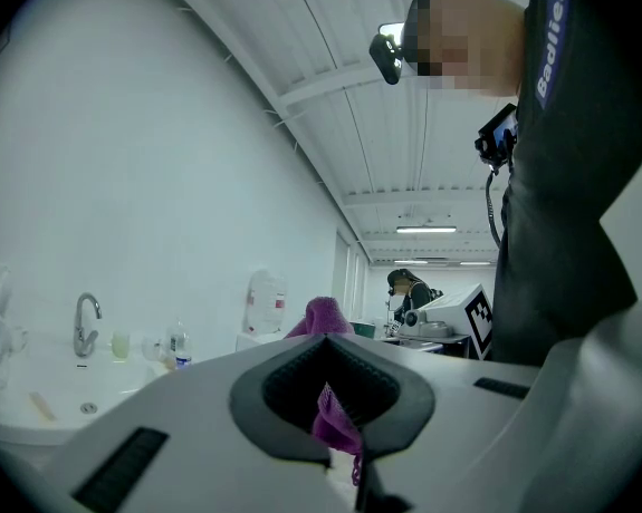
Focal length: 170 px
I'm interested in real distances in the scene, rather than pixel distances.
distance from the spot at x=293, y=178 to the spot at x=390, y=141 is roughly 1.35 m
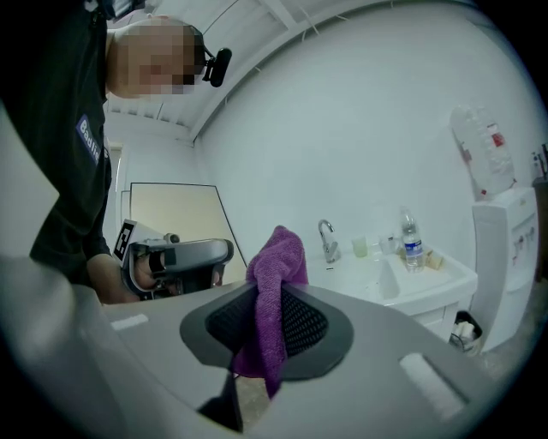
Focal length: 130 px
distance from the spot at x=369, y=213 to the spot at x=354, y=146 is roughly 0.42 m
